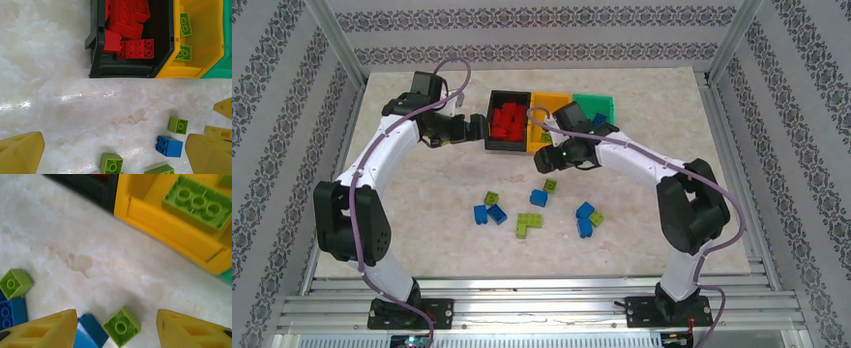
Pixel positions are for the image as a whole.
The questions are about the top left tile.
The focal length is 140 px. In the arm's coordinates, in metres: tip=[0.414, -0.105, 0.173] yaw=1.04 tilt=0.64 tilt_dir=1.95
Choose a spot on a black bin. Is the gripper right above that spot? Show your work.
Black bin: at (123, 70)
Spot straight below the gripper: (75, 111)
Gap right in the image: about 0.067 m
Gap up in the image: about 0.067 m
Image right, in the arm's axes = (cos(yaw), sin(yaw)) = (cos(1.04), sin(1.04)) = (0.506, 0.862)
Image up, in the arm's axes = (-sin(yaw), cos(yaw)) = (-0.862, 0.506)
Move = gap right * image right + gap up * image up = 0.067 * (0.506, 0.862) + 0.067 * (-0.862, 0.506) = (-0.024, 0.092) m
Target = tip + move = (0.414, -0.105) + (-0.024, 0.092) = (0.390, -0.013) m
Distance to move = sqrt((-0.024)^2 + 0.092^2) = 0.095 m
Lined up (within 0.02 m)? 0.095 >= 0.02, so no
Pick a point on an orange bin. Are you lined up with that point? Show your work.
Orange bin: at (181, 72)
Spot straight below the gripper: (75, 111)
Gap right in the image: about 0.193 m
Gap up in the image: about 0.073 m
Image right, in the arm's axes = (cos(yaw), sin(yaw)) = (cos(1.04), sin(1.04)) = (0.506, 0.862)
Image up, in the arm's axes = (-sin(yaw), cos(yaw)) = (-0.862, 0.506)
Move = gap right * image right + gap up * image up = 0.193 * (0.506, 0.862) + 0.073 * (-0.862, 0.506) = (0.035, 0.203) m
Target = tip + move = (0.414, -0.105) + (0.035, 0.203) = (0.449, 0.098) m
Distance to move = sqrt(0.035^2 + 0.203^2) = 0.206 m
Lined up (within 0.02 m)? 0.206 >= 0.02, so no
